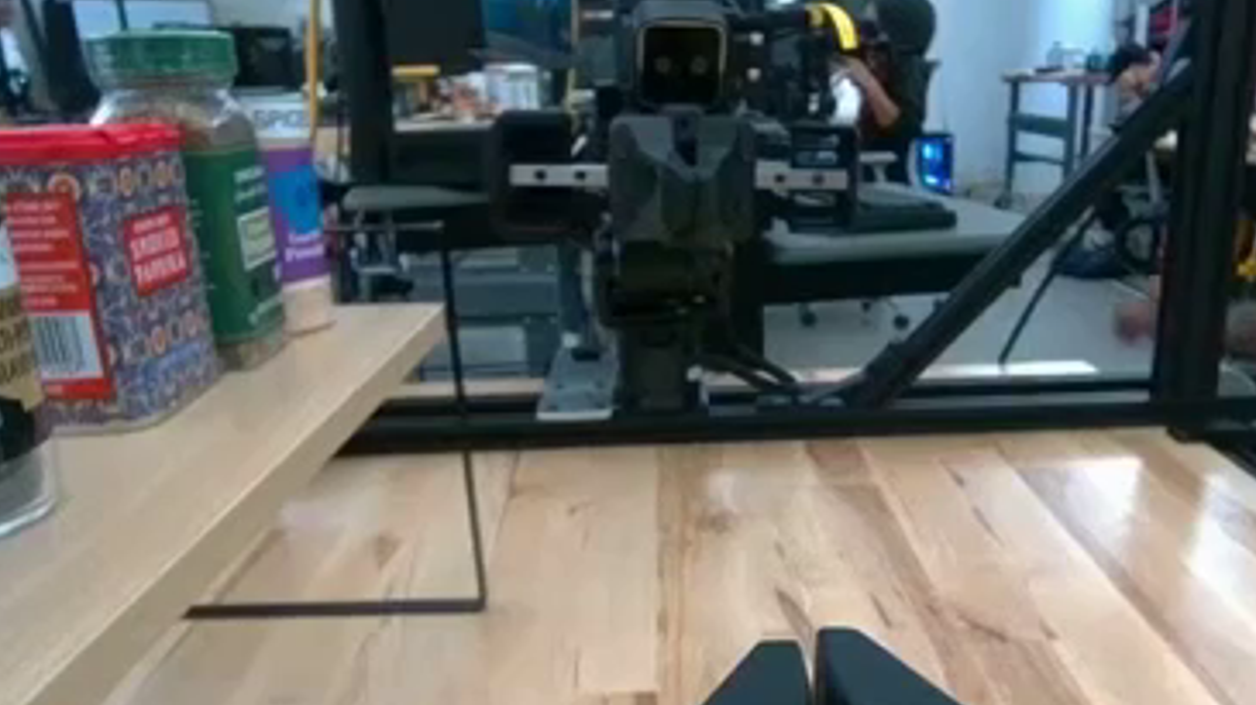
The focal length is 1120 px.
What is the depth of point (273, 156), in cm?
42.4
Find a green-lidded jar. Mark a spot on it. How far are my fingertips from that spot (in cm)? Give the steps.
Where the fingertips would meet: pixel (820, 686), depth: about 11.0 cm
Green-lidded jar: pixel (163, 70), depth: about 36.0 cm
Ahead = object depth - fingertip depth = 36.0 - 11.0 = 25.0 cm
Right of the fingertips: about -19.0 cm
Down from the fingertips: about -15.6 cm
Total distance = sqrt(ahead^2 + right^2 + down^2) = sqrt(25.0^2 + (-19.0)^2 + (-15.6)^2) = 35.1 cm
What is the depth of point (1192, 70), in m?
0.700
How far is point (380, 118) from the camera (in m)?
1.061
